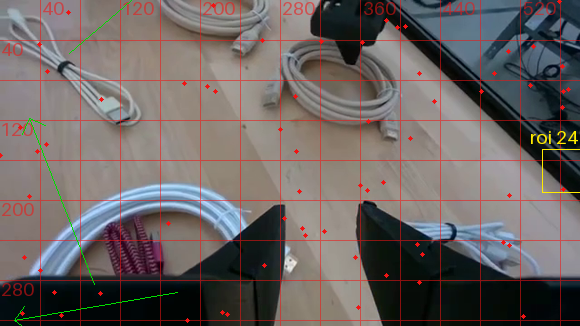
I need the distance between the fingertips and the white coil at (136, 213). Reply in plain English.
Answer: 14.2 centimetres away.
